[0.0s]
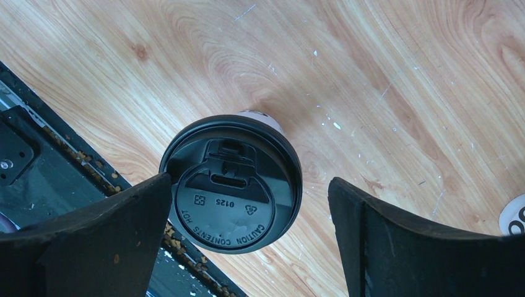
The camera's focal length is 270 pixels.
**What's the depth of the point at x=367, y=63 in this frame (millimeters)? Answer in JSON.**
{"estimate_mm": 235}

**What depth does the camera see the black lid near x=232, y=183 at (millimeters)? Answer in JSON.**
{"estimate_mm": 147}

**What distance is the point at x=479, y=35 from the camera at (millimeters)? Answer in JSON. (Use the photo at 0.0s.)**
{"estimate_mm": 221}

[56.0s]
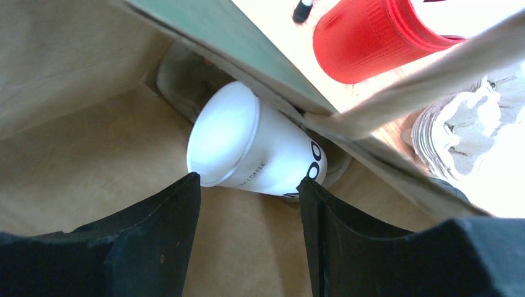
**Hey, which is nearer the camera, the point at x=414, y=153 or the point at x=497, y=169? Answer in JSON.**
{"estimate": "point at x=414, y=153"}

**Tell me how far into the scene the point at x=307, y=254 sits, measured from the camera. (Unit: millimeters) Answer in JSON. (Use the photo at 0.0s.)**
{"estimate_mm": 303}

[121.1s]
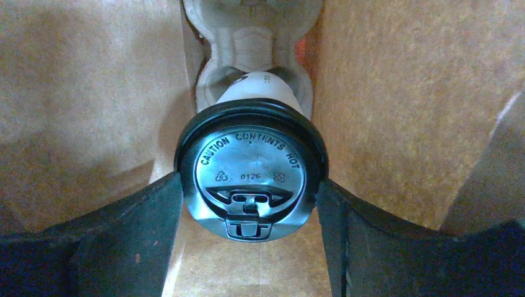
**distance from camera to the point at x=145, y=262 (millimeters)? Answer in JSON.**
{"estimate_mm": 100}

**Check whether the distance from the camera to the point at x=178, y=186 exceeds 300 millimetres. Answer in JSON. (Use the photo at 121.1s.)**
{"estimate": false}

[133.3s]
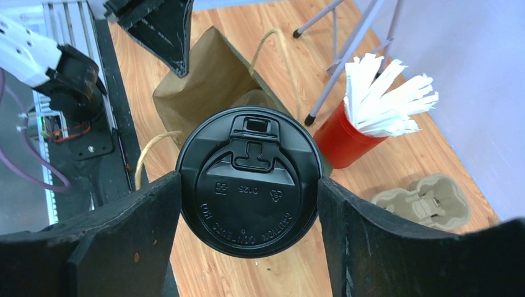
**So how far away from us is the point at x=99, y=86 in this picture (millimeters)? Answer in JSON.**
{"estimate_mm": 530}

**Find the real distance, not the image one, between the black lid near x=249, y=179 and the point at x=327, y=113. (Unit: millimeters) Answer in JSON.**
{"estimate_mm": 536}

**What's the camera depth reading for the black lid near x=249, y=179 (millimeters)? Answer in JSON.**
{"estimate_mm": 140}

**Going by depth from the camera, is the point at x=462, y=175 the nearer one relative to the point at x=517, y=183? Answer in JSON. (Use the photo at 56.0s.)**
{"estimate": true}

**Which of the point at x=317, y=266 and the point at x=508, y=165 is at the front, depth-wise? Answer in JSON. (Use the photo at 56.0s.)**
{"estimate": "point at x=317, y=266"}

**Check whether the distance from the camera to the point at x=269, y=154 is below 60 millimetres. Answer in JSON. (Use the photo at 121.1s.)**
{"estimate": false}

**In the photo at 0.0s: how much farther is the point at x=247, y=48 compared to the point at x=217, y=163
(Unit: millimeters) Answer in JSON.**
{"estimate_mm": 95}

